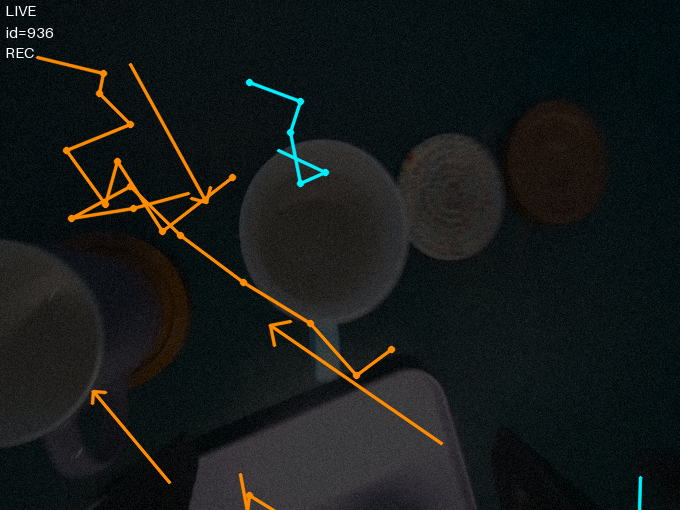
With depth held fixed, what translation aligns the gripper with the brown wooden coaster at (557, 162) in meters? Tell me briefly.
Shift it 0.211 meters to the right and 0.045 meters up.

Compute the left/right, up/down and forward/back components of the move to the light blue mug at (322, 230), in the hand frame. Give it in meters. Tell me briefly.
0.014 meters to the left, 0.003 meters up and 0.171 meters forward, gripper frame.

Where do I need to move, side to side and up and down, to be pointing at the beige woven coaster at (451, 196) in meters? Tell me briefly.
Slide 0.102 meters to the right and 0.021 meters up.

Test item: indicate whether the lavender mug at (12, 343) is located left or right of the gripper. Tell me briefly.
Looks like left.

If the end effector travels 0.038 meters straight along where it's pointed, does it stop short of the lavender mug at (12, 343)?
yes

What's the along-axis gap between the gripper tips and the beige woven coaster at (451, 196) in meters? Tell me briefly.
0.204 meters along the approach axis.

